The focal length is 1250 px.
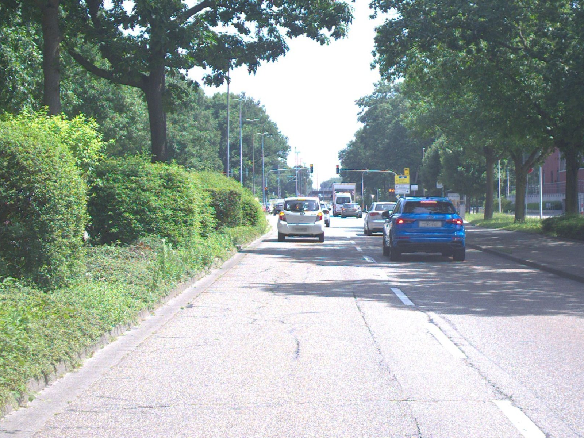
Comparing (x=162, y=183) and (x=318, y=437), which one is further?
(x=162, y=183)

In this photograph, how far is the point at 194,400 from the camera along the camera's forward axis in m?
9.42

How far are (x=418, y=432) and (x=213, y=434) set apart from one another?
1.35 meters

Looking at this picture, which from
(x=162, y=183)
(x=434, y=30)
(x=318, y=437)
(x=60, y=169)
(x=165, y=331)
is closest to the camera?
(x=318, y=437)

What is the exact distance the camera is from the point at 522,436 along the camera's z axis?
318 inches

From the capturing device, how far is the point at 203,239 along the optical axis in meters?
25.4

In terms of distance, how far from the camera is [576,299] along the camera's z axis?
19.6 m

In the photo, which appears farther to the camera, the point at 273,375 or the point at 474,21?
the point at 474,21

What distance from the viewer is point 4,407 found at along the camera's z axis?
8208 millimetres

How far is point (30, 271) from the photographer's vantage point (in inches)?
539

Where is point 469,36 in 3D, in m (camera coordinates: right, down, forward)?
(5.66, -5.78, 39.78)

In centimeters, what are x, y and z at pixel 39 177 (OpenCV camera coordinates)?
(-252, -41, 1247)

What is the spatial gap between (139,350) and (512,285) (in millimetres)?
11400

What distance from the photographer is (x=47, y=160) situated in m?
12.6

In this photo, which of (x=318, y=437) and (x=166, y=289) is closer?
(x=318, y=437)

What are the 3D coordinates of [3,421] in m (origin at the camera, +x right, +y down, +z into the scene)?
(-1.85, 1.29, 8.07)

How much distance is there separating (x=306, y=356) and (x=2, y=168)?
348 cm

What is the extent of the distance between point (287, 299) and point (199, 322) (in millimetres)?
3957

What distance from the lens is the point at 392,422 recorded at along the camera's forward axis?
8.64 m

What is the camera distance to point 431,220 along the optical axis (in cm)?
2946

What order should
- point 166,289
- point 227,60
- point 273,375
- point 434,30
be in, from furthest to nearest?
point 227,60, point 434,30, point 166,289, point 273,375

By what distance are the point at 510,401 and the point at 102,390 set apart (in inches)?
127

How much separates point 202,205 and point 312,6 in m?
9.61
